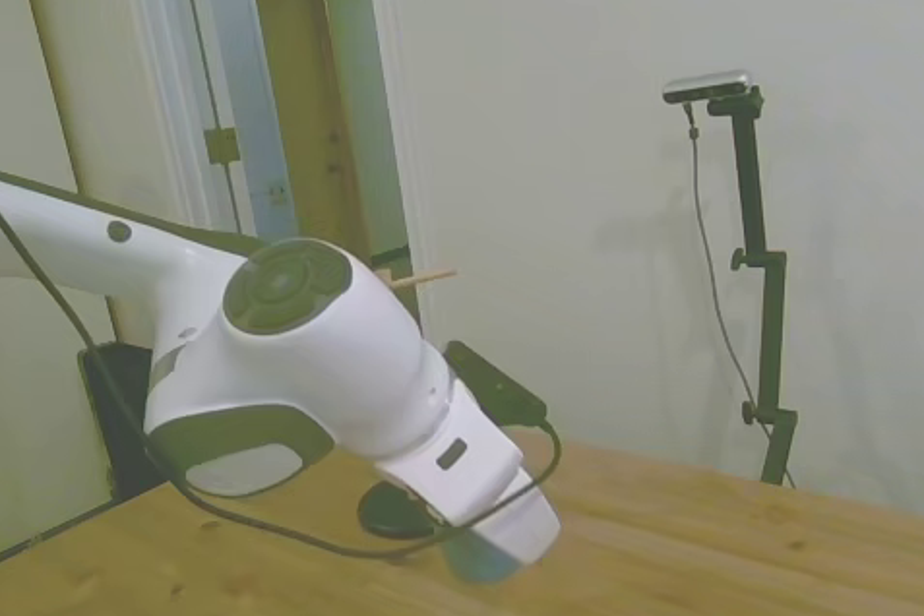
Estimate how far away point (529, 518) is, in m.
0.494
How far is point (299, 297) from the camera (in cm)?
40.0
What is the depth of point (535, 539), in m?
0.505
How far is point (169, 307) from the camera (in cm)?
50.0
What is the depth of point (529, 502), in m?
0.490
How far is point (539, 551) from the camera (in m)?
0.513
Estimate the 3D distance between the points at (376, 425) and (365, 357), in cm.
5.9
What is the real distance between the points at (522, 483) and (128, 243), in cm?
29.0
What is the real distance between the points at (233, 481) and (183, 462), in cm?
3.4
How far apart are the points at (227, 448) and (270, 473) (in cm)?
3.5
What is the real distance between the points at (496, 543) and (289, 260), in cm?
22.2
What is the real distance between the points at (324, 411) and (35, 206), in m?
0.202
